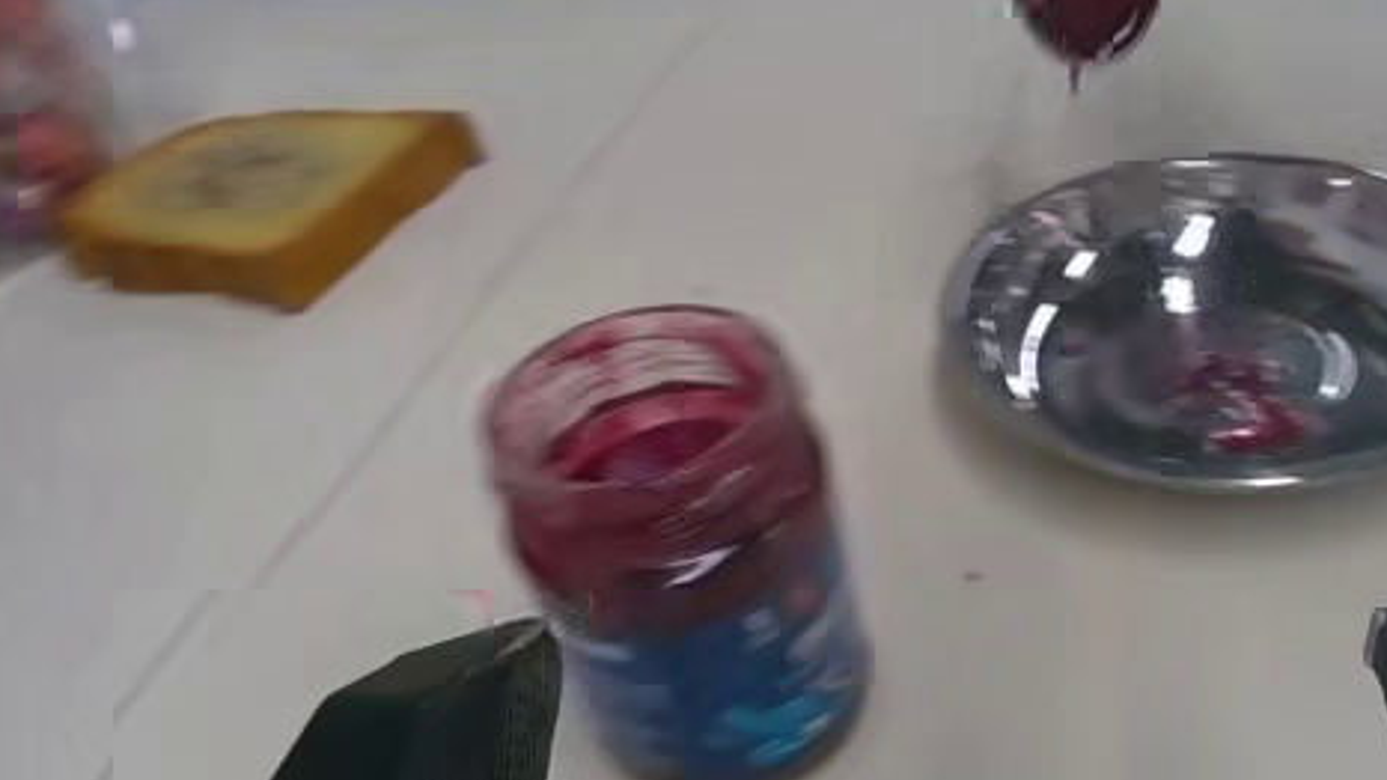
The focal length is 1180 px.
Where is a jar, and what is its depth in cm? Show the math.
Position in the image: (680, 543)
Opposite edges: (540, 602), (834, 504)
Size in the image = sqrt((834 - 540)^2 + (602 - 504)^2) = 310 px
Real size: about 5.1 cm
Distance from the camera = focal length * real size / size in the image = 1180 * 5.1 / 310 = 19.4 cm
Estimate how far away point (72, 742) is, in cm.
26.6
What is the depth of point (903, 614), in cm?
25.9
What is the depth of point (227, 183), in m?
0.440
